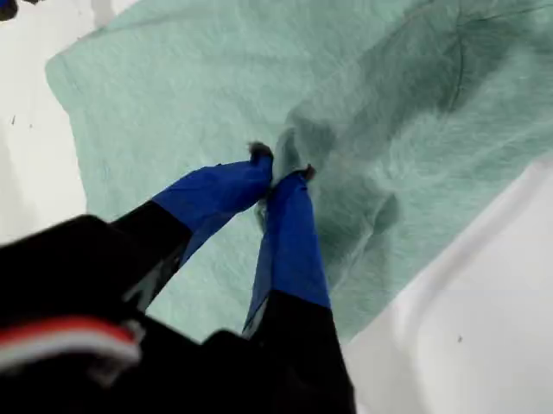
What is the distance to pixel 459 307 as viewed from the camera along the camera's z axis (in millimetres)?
221

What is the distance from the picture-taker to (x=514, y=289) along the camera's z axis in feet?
0.685

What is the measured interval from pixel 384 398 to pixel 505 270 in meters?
0.100

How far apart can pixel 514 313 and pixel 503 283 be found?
0.052 ft

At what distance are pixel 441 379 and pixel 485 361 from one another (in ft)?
0.081

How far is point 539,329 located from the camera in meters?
0.206

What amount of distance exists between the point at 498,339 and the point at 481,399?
0.111 feet

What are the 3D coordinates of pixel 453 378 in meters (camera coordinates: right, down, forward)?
(0.095, 0.091, 0.227)

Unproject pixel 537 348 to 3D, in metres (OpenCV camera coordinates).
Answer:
(0.128, 0.069, 0.207)

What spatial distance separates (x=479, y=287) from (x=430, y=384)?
0.061 metres

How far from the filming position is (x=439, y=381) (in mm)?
230

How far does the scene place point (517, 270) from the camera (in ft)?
0.679

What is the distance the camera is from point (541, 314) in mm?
205

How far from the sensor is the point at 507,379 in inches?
8.44

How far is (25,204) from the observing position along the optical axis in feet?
1.384

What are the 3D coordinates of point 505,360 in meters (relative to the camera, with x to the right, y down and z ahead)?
(0.116, 0.077, 0.214)

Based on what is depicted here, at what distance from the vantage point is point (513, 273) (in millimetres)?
208
